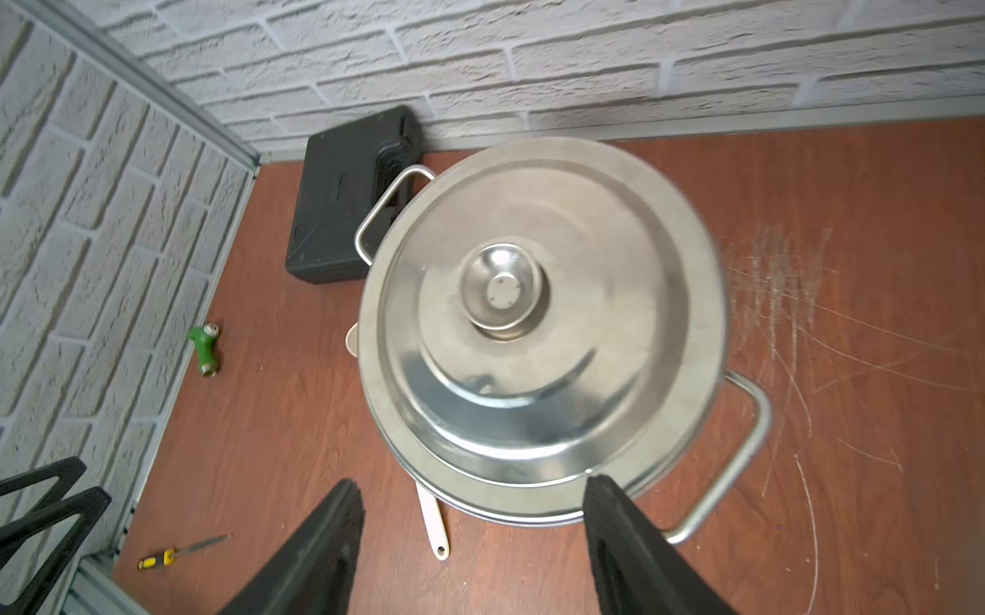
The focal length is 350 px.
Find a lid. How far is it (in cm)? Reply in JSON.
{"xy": [542, 312], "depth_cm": 22.2}
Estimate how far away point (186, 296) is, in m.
0.67
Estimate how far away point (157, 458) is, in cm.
57.8
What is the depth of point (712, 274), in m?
0.20
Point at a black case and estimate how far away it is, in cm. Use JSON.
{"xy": [360, 152], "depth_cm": 50.4}
